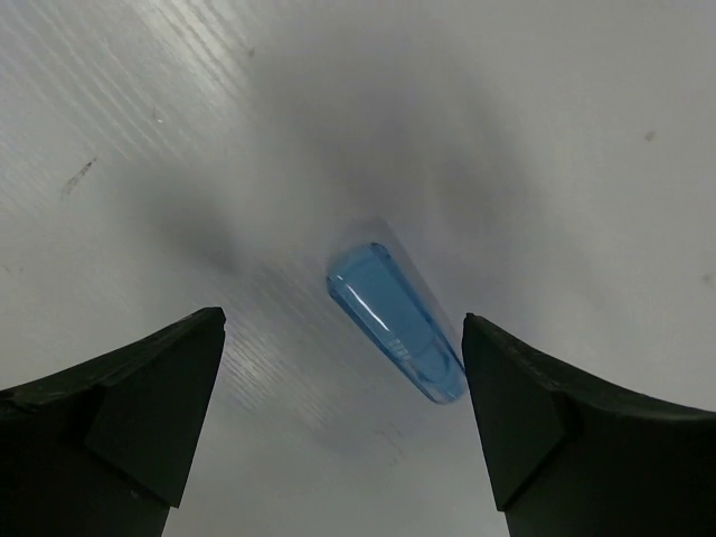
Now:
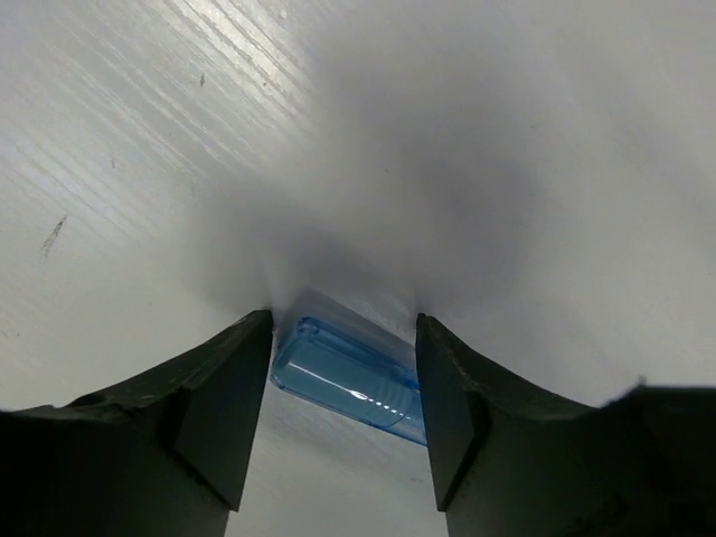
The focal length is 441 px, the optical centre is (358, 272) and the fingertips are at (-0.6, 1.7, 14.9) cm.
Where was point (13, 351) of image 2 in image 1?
[13, 286]
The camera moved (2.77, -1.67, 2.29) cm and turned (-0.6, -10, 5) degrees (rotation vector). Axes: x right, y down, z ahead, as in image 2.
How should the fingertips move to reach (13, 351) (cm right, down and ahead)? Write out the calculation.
Same point in image 1: (13, 286)
Lens distortion: small
With the camera's turn undone = (13, 286) rotated by (0.6, 10, -5) degrees = (125, 304)
Parallax in x = 125 − 13 = 112 px
Pixels from centre = 125 − 358 = -233 px
Depth = (focal length × move right − pixels from centre × move ahead) / parallax = (441 × 2.77 − (-233) × 2.29) / 112 = (1221.57 − (-533.57)) / 112 = 1755.14 / 112 = 15.7 cm
Right of the camera ≈ -12.5 cm
Down from the camera ≈ 2.8 cm
Offset = (right, down, depth) − fingertips = (-12.5, 2.8, 15.7) − (-0.6, 1.7, 14.9) = (-11.9, 1.1, 0.8) cm
If I closed now, would that point be between the fingertips? no
